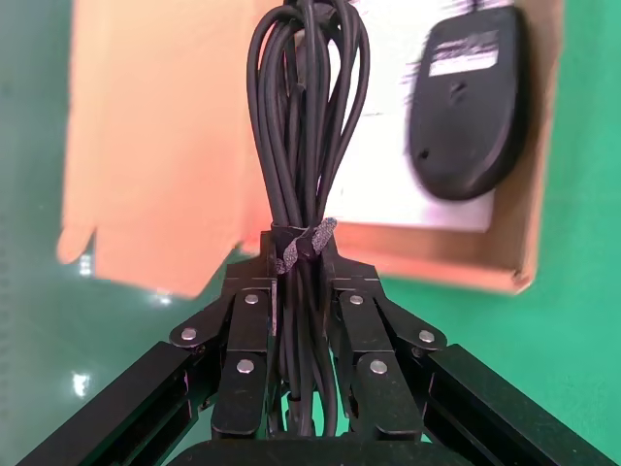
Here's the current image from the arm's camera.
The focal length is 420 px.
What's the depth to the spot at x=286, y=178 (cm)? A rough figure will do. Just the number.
15

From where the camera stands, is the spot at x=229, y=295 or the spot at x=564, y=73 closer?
spot at x=229, y=295

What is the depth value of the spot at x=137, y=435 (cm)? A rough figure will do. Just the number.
8

